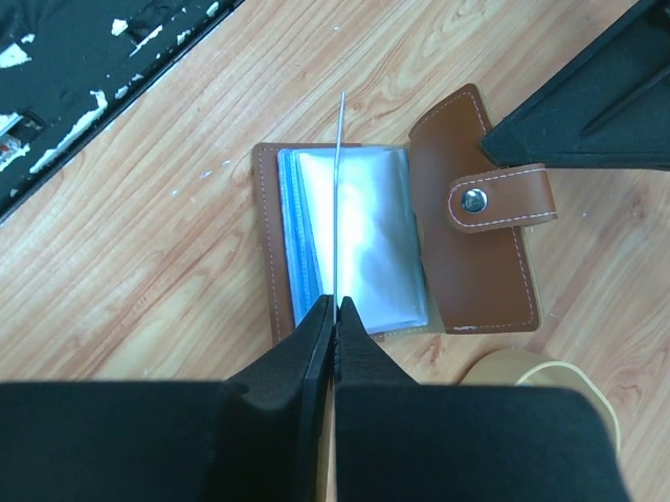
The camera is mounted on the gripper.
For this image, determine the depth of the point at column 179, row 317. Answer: Around 21.6 cm
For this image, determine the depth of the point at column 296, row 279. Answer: Around 20.8 cm
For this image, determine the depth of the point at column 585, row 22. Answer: Around 29.4 cm
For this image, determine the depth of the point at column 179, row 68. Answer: Around 21.0 cm
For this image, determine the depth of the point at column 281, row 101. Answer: Around 22.7 cm
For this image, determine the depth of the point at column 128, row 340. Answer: Around 20.8 cm
